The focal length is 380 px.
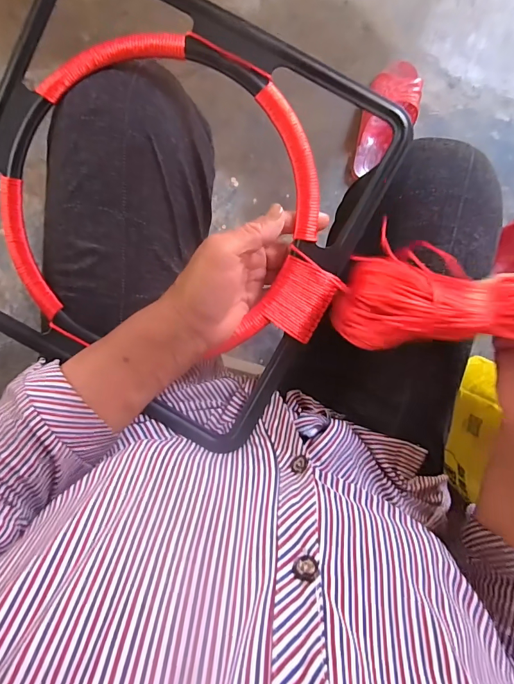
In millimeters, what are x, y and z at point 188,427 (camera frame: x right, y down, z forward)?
(-61, 73, 343)

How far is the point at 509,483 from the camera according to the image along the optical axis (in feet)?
1.100

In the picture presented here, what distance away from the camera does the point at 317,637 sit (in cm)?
21.0

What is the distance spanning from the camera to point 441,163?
1.128 ft

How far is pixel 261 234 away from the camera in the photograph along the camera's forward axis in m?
0.270

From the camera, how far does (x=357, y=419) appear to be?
38.2 cm

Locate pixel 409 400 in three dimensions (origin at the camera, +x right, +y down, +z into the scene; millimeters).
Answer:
(136, 50, 359)

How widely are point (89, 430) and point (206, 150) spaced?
27.3 centimetres

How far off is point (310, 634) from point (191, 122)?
0.378 meters

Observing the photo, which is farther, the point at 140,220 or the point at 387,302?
the point at 140,220

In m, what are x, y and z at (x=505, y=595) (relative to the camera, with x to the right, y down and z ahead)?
(0.187, 0.188, 0.327)

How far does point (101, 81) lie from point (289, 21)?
0.584 m

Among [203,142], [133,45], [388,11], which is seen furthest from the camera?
[388,11]

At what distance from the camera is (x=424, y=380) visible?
0.357 m

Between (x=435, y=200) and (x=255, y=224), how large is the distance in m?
0.188

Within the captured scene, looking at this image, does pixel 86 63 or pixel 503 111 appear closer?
pixel 86 63

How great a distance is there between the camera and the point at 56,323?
32.8 centimetres

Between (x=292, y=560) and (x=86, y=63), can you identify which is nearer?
(x=292, y=560)

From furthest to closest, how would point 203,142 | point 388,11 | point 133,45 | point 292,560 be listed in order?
point 388,11 > point 203,142 > point 133,45 > point 292,560

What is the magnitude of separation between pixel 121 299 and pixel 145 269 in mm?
33

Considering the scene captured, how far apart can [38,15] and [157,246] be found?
0.210 metres

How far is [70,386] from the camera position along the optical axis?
0.925 ft

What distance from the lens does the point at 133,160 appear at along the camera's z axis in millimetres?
289
